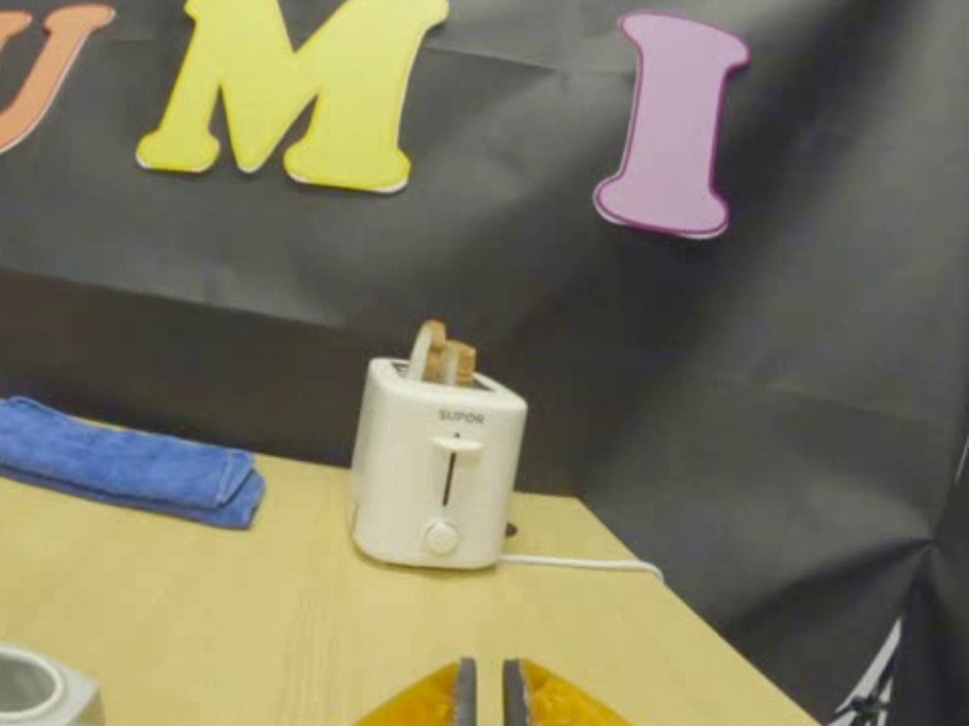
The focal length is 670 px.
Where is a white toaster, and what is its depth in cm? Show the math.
Pixel: (433, 460)
Edges: (352, 453), (513, 480)
Apparent size = sqrt((513 - 352)^2 + (480 - 453)^2) = 163 px
True size: about 13.8 cm
Depth = focal length * true size / apparent size = 670 * 13.8 / 163 = 56.7 cm
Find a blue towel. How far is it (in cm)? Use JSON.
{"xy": [118, 466], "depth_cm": 56.1}
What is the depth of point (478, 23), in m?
0.65
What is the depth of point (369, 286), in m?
0.71
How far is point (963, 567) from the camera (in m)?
0.61
